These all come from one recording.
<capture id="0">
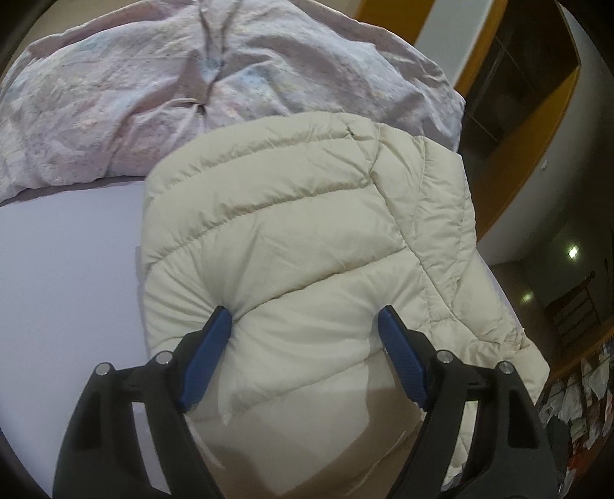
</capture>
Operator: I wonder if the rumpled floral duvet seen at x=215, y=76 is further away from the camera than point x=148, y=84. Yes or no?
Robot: yes
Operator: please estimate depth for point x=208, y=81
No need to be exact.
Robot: approximately 27cm
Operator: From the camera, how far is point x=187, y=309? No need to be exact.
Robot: approximately 10cm
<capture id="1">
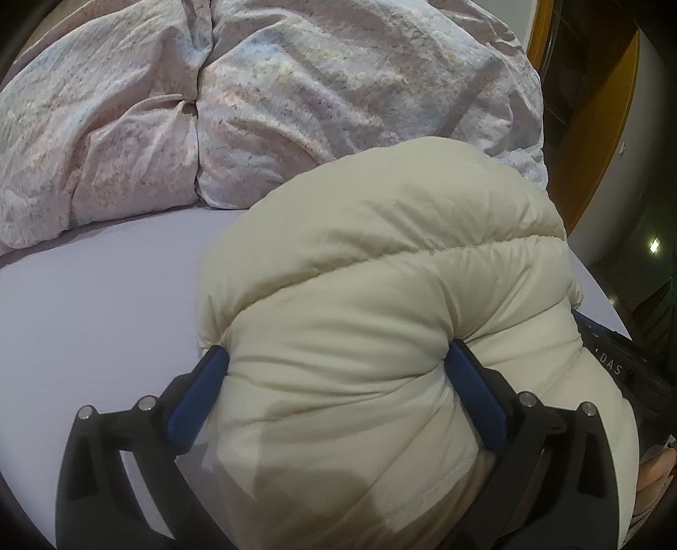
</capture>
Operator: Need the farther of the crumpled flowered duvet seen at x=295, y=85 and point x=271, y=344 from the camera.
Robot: the crumpled flowered duvet seen at x=295, y=85
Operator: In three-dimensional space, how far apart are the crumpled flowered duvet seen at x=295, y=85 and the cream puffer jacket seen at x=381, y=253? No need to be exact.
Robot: approximately 20cm
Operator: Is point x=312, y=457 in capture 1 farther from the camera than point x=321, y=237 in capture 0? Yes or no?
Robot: no
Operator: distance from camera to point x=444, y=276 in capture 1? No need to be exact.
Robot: approximately 9cm
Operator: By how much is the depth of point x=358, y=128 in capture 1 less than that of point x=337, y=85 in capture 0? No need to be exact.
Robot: 8cm
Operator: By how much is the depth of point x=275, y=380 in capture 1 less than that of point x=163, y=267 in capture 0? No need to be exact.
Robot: 3cm
